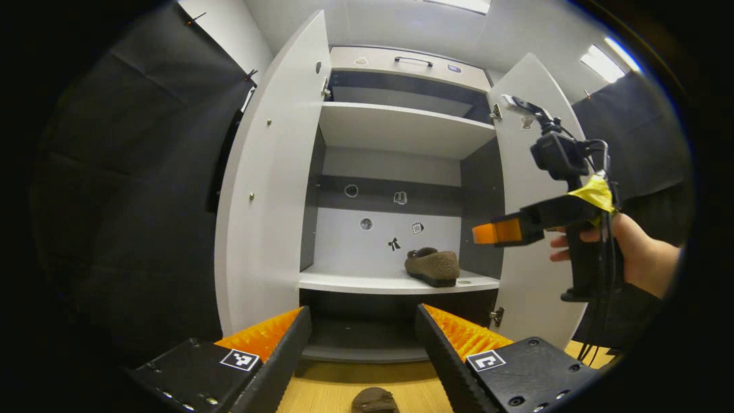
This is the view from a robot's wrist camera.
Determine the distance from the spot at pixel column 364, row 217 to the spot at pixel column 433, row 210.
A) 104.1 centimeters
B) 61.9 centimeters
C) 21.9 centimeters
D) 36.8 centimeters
C

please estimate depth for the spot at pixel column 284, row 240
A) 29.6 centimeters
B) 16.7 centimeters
A

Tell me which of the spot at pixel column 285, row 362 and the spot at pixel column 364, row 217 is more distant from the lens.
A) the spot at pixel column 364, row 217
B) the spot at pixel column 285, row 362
A

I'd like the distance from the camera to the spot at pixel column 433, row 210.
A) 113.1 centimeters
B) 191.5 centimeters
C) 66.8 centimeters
C

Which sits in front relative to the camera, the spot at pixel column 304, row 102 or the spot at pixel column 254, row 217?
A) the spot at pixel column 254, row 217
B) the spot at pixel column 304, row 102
A

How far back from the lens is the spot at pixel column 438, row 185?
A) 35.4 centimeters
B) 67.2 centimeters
B

